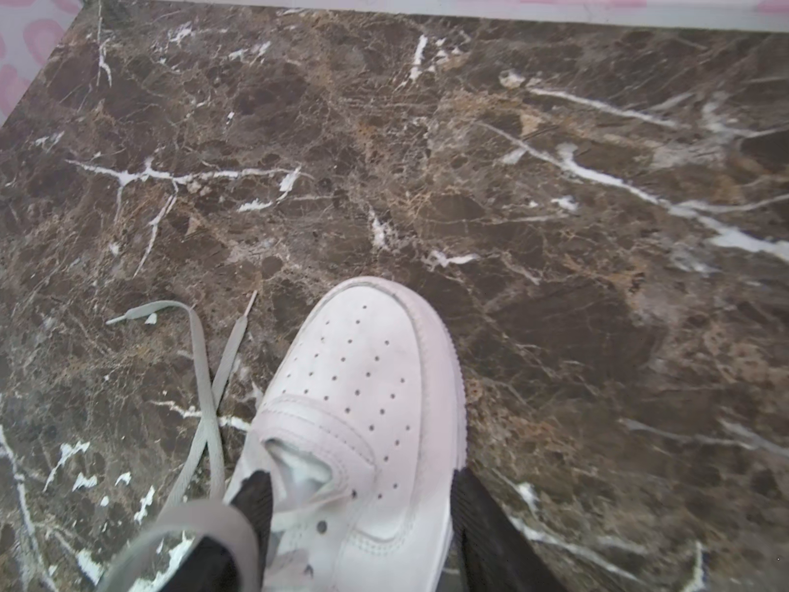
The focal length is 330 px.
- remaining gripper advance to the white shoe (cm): 3
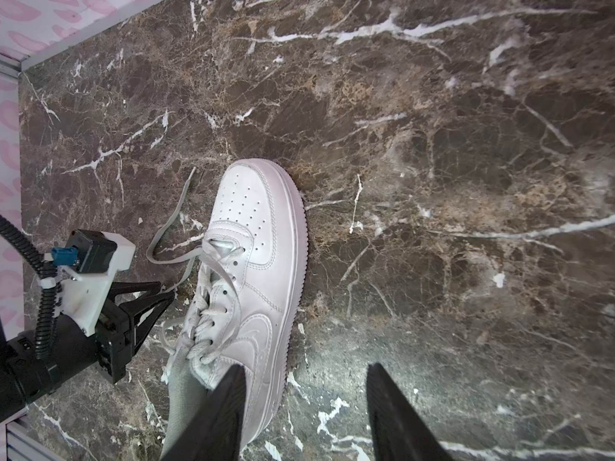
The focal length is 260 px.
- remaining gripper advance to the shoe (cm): 11
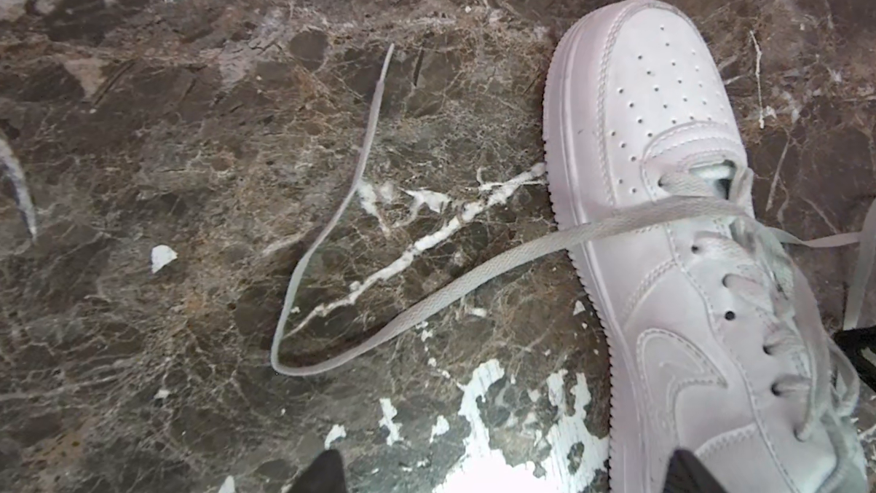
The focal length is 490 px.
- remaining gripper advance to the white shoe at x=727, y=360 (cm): 7
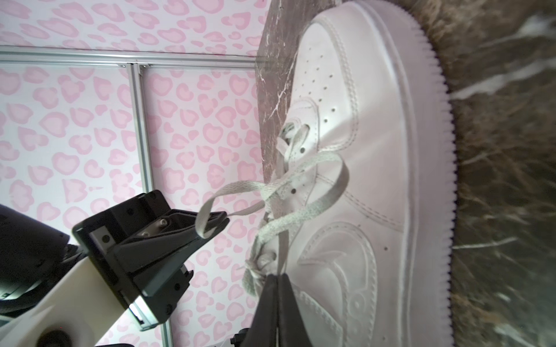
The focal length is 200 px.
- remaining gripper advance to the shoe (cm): 3
